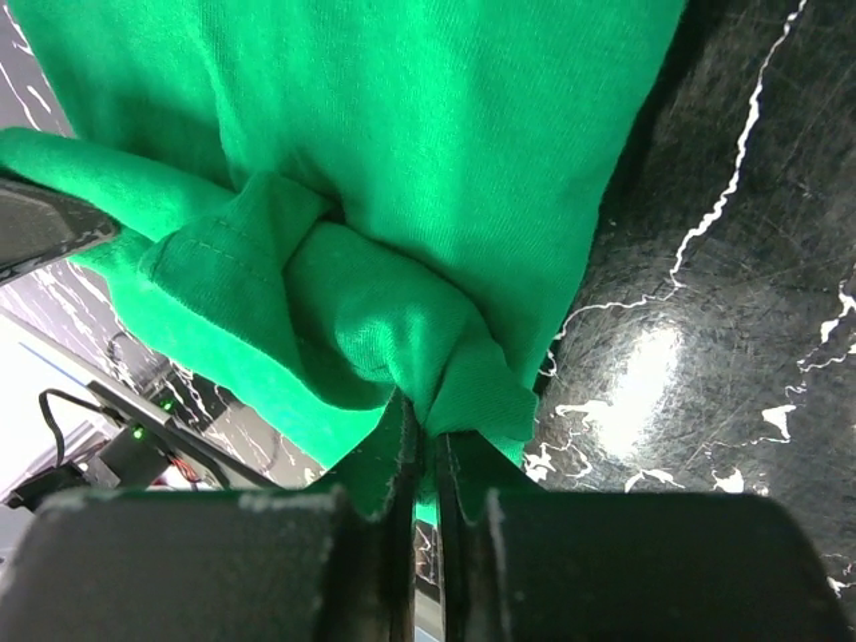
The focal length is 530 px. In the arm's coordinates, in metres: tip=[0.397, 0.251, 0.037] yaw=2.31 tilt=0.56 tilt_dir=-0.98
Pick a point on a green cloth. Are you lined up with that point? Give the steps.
Green cloth: pixel (352, 187)
Going straight down, the gripper lands at: (472, 335)
Error right in the picture: about -0.027 m
Error up in the picture: about 0.052 m
Picture right, in the arm's axes = (cos(yaw), sin(yaw)) = (cos(2.31), sin(2.31)) = (-0.674, 0.739)
Picture up, in the arm's axes = (-sin(yaw), cos(yaw)) = (-0.739, -0.674)
Move = error right * picture right + error up * picture up = -0.027 * (-0.674, 0.739) + 0.052 * (-0.739, -0.674) = (-0.020, -0.055) m
Target = tip + move = (0.397, 0.251) + (-0.020, -0.055) = (0.377, 0.196) m
Distance to move = sqrt((-0.020)^2 + (-0.055)^2) = 0.059 m
Lined up (within 0.02 m)? 0.059 >= 0.02, so no
